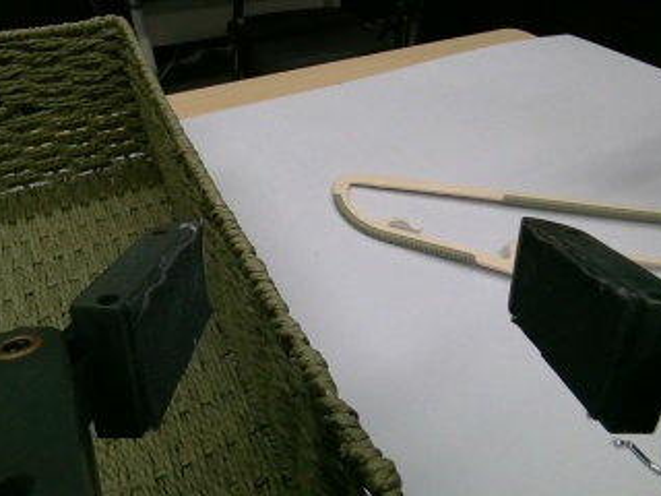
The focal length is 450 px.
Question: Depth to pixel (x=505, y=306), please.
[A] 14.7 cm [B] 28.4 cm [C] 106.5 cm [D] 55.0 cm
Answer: B

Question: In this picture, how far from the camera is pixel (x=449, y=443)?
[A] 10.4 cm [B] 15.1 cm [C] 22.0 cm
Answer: C

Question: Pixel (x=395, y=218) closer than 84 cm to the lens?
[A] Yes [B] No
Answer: A

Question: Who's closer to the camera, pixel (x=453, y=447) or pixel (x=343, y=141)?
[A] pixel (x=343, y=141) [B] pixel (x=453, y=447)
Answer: B

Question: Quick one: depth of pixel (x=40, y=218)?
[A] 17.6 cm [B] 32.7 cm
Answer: B

